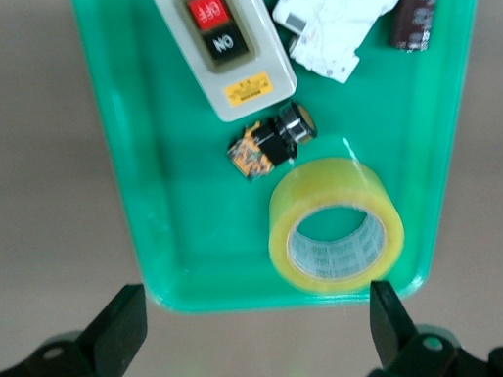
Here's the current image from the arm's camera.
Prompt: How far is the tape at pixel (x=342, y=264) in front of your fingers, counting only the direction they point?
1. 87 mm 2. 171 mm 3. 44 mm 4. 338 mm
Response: 2

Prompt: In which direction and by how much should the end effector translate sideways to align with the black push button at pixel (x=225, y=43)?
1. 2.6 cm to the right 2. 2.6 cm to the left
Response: 2

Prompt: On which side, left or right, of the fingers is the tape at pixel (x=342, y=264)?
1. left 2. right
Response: 2

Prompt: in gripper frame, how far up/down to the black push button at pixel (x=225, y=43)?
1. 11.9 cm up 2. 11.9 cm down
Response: 1

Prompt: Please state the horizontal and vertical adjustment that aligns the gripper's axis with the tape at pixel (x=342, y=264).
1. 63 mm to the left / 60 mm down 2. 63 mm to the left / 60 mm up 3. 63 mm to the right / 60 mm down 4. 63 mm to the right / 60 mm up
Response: 3

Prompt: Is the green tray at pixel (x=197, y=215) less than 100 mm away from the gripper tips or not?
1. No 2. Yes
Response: 1

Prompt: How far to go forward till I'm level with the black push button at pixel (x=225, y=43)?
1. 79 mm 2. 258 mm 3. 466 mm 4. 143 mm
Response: 1

